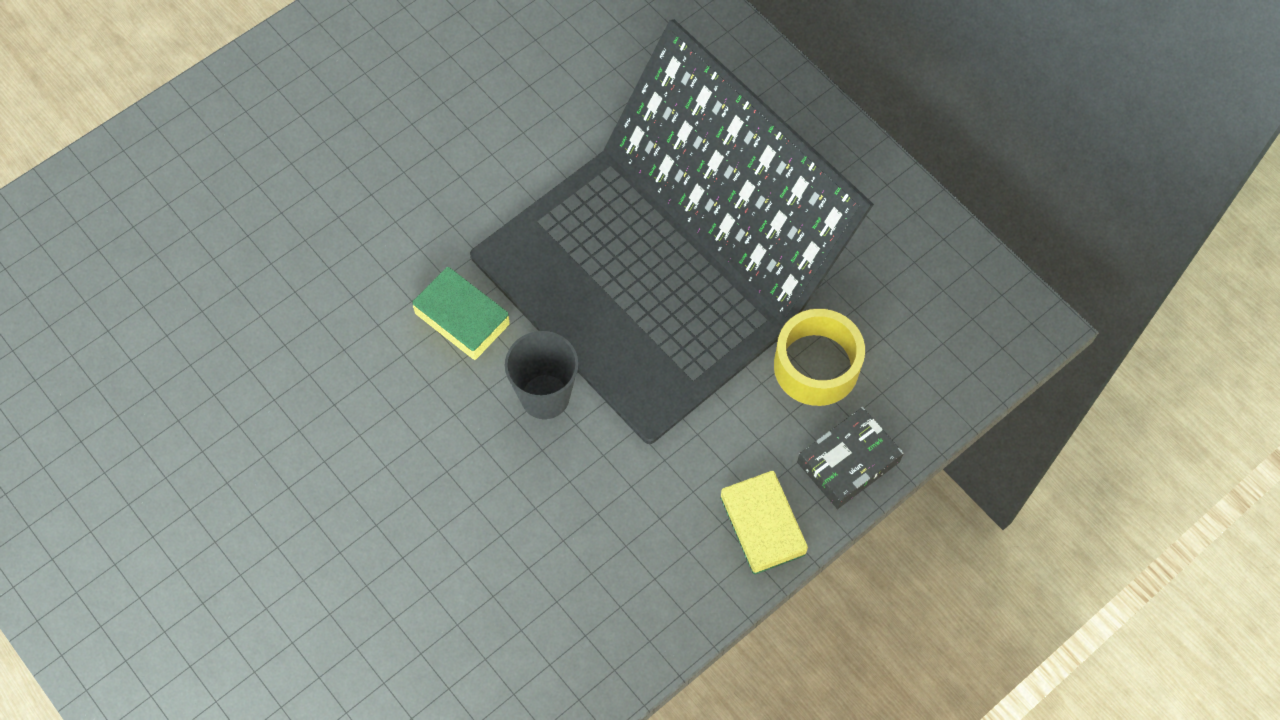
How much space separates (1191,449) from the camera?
8.842 feet

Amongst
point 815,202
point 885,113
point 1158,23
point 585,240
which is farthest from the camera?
point 885,113

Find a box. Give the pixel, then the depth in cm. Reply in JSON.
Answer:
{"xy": [850, 457], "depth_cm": 169.3}

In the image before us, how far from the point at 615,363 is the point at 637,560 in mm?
221

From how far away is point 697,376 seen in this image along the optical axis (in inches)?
68.81

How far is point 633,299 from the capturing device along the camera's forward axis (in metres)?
1.79

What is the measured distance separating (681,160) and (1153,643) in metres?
1.28

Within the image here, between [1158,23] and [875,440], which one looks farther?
[875,440]

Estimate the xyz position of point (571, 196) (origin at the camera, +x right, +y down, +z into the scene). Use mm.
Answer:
(-78, -187, 1839)

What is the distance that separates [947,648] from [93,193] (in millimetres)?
1470

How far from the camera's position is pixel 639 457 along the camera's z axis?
1722mm

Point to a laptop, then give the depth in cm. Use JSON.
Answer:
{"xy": [677, 240], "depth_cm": 181.7}

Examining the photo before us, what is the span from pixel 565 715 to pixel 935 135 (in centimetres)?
89.1

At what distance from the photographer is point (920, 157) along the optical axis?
2.10m

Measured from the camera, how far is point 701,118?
5.771 feet

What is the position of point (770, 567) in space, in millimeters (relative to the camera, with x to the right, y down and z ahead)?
(135, 215, 1668)

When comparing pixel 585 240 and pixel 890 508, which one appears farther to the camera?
pixel 585 240

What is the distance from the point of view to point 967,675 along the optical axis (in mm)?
2535

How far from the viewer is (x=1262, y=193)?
114.17 inches
